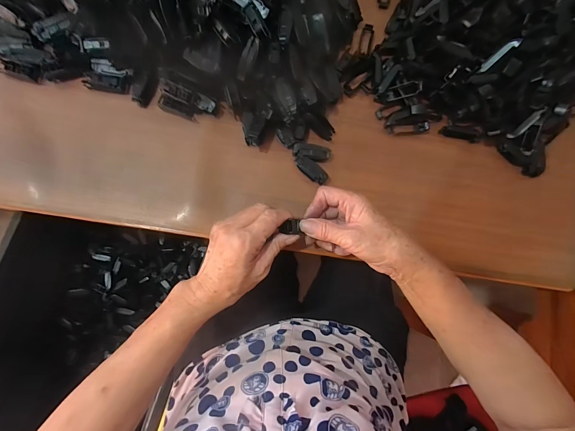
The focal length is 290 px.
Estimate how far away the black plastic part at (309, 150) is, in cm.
37.9
